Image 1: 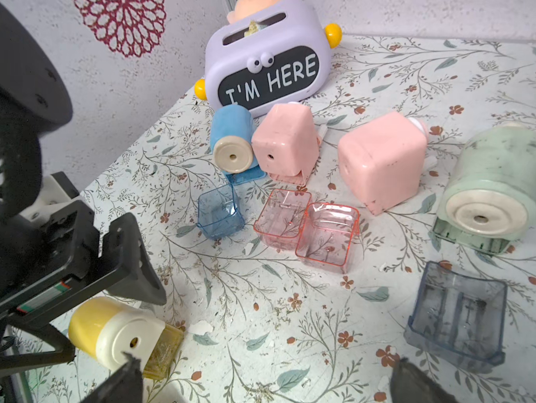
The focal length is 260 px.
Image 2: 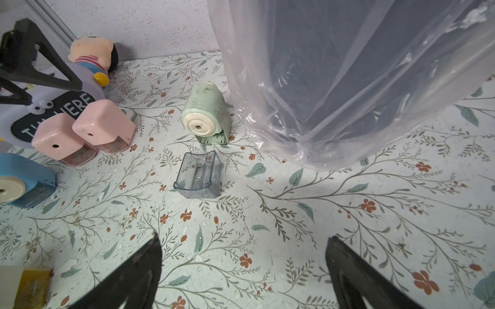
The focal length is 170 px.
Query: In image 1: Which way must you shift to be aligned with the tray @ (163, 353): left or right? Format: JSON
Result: {"result": "left"}
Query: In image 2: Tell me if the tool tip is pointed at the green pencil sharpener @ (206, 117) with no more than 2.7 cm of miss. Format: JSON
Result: {"result": false}
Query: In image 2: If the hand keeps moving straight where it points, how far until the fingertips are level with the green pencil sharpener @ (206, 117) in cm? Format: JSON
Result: {"result_cm": 17.8}
